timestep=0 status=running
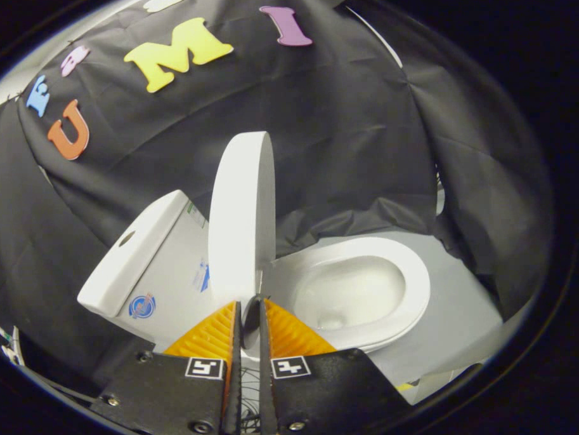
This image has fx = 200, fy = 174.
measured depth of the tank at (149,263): 0.28m
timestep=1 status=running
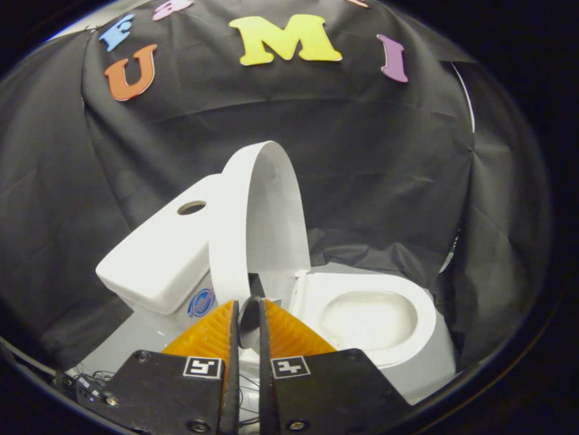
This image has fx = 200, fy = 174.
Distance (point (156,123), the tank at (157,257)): 0.85m
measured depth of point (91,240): 0.66m
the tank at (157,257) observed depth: 0.19m
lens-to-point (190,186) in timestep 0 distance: 0.89m
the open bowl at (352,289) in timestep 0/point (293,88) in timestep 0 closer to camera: the open bowl at (352,289) in timestep 0
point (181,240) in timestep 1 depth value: 0.22m
